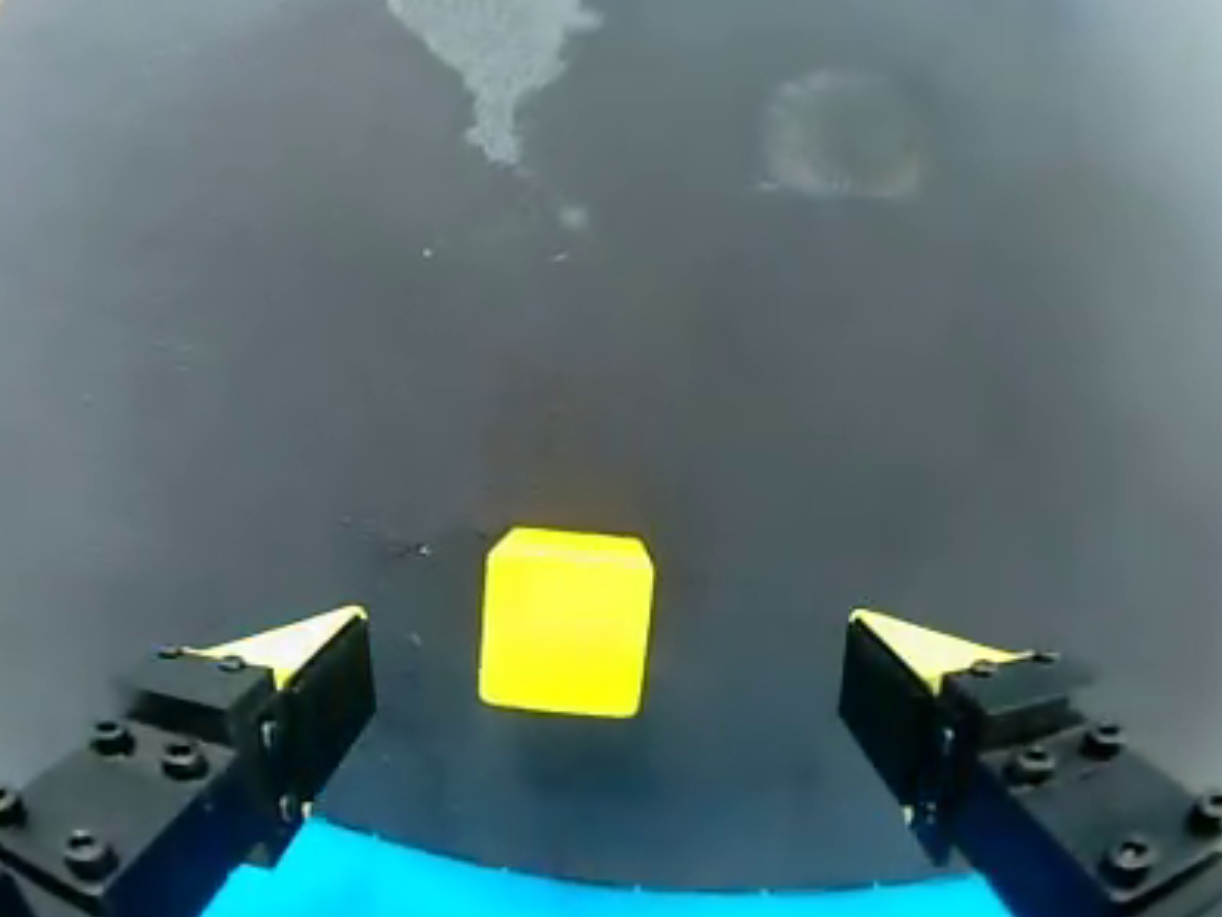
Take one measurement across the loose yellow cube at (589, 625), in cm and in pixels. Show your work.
Real size: about 3.1 cm
Edges: (480, 615), (650, 631)
Apparent size = sqrt((650 - 480)^2 + (631 - 615)^2) = 171 px
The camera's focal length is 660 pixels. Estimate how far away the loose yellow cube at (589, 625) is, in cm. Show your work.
Distance = focal length * real size / apparent size = 660 * 3.1 / 171 = 12.0 cm
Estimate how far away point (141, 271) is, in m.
0.147
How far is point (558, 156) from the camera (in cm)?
15.2
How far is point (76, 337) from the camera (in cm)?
14.5
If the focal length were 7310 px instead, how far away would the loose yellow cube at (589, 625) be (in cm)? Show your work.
Distance = focal length * real size / apparent size = 7310 * 3.1 / 171 = 132.5 cm
